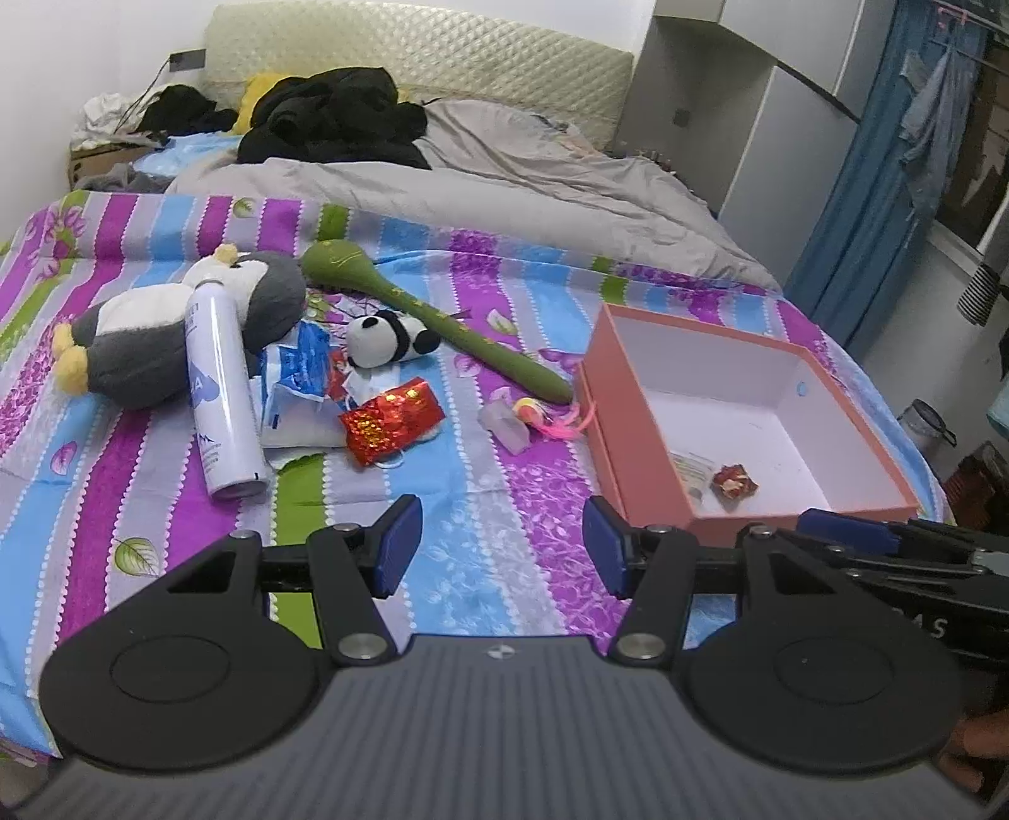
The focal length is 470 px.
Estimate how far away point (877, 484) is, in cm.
42.4
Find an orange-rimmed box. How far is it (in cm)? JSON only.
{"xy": [674, 385], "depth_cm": 61.6}
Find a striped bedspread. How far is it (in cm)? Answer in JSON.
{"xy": [106, 505], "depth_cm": 30.3}
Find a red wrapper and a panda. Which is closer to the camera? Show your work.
Red wrapper: at (397, 417), depth ≈ 44.8 cm
Panda: at (386, 337), depth ≈ 51.3 cm
Compare the depths: 44.8 < 51.3
Answer: red wrapper
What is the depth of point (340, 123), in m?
0.900
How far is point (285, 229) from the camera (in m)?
0.653
